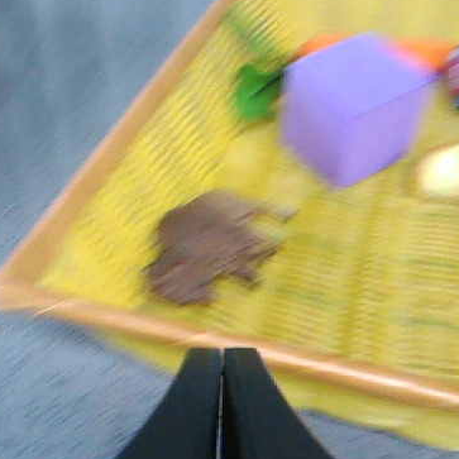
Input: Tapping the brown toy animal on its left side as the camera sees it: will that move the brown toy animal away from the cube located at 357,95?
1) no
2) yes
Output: 1) no
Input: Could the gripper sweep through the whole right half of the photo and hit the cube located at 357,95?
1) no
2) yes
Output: 2) yes
